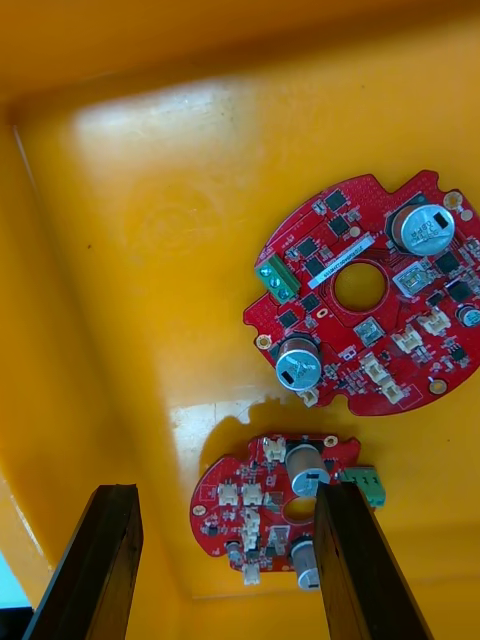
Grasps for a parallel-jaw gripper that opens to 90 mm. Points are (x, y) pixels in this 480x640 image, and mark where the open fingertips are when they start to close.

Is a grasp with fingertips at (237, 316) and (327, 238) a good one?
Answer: Yes

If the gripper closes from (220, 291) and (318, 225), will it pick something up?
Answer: Yes

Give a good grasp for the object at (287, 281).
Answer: [[245, 299], [314, 249]]

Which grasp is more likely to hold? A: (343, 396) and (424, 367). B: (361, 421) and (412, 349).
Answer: A

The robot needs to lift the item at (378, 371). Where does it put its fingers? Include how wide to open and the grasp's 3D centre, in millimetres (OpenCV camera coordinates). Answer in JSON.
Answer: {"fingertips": [[341, 312], [413, 438]], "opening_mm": 59, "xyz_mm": [57, 26, 151]}

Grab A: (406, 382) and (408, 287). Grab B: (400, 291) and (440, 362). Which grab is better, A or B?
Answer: B

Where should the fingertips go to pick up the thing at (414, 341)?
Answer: [[394, 299], [442, 356]]

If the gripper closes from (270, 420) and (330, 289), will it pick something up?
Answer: Yes

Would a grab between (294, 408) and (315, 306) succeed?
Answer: Yes

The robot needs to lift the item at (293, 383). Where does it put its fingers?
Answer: [[251, 357], [349, 359]]

